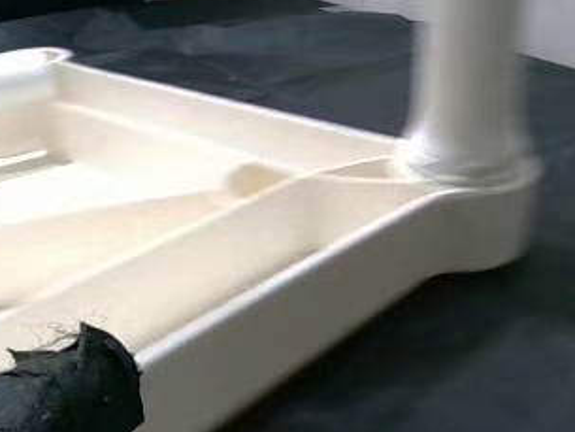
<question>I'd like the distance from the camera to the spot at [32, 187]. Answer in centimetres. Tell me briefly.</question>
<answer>The spot at [32, 187] is at a depth of 39.8 centimetres.</answer>
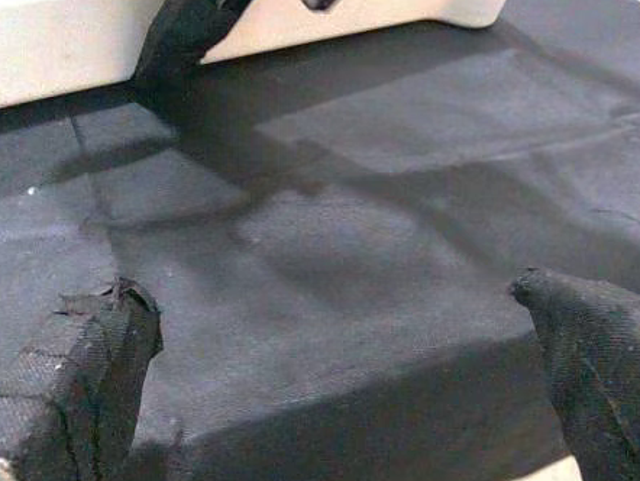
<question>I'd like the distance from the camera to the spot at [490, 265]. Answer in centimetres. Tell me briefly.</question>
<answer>The spot at [490, 265] is at a depth of 25.3 centimetres.</answer>
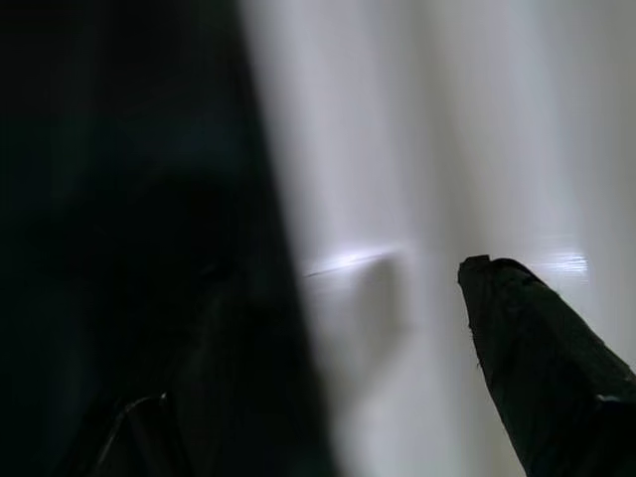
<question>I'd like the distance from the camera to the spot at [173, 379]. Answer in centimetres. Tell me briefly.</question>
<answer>The spot at [173, 379] is at a depth of 6.1 centimetres.</answer>
